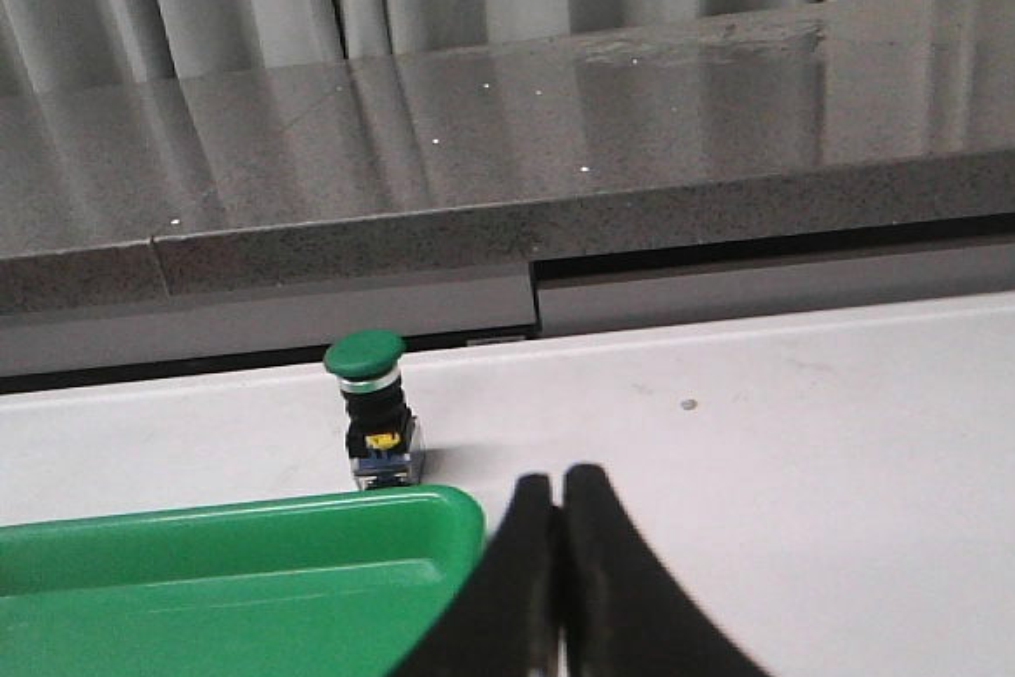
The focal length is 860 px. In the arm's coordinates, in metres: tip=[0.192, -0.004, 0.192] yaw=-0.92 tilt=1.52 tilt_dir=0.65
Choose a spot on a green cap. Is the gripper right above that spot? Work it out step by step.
Green cap: pixel (361, 355)
Spot straight below the gripper: below the picture
Error right in the picture ≈ -0.107 m
Error up in the picture ≈ 0.265 m
Picture right, in the arm's axes = (cos(yaw), sin(yaw)) = (cos(-0.92), sin(-0.92)) = (0.606, -0.796)
Picture up, in the arm's axes = (-sin(yaw), cos(yaw)) = (0.796, 0.606)
Move = error right · picture right + error up · picture up = -0.107 · (0.606, -0.796) + 0.265 · (0.796, 0.606) = (0.146, 0.246) m
Goal = tip + move = (0.192, -0.004) + (0.146, 0.246) = (0.338, 0.242) m
Distance to move = √(0.146² + 0.246²) = 0.286 m
Lined up (within 0.02 m)? 0.286 ≥ 0.02, so no
